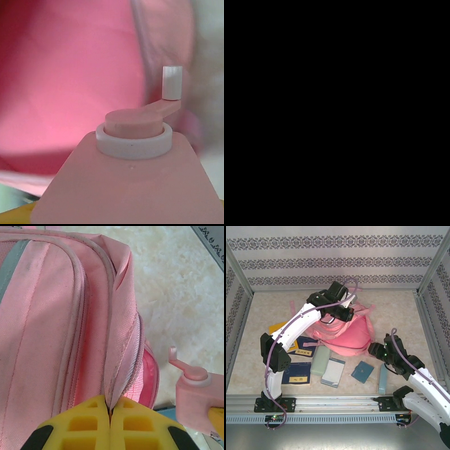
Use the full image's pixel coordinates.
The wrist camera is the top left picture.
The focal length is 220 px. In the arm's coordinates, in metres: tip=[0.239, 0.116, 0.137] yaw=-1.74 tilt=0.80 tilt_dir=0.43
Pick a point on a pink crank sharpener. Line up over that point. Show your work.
Pink crank sharpener: at (131, 184)
Spot straight below the gripper: (199, 184)
Error right in the picture ≈ 0.014 m, ignoring height (the point only appears left of the landing spot because of the viewpoint)
Error up in the picture ≈ 0.013 m
Picture right, in the arm's axes = (cos(yaw), sin(yaw)) = (cos(-1.74), sin(-1.74)) = (-0.168, -0.986)
Picture up, in the arm's axes = (-sin(yaw), cos(yaw)) = (0.986, -0.168)
Move = error right * picture right + error up * picture up = 0.014 * (-0.168, -0.986) + 0.013 * (0.986, -0.168) = (0.010, -0.016) m
Goal = tip + move = (0.239, 0.116) + (0.010, -0.016) = (0.249, 0.100) m
Distance to move = sqrt(0.010^2 + (-0.016)^2) = 0.019 m
Lined up before the move (within 0.02 m)? 0.019 < 0.02, so yes
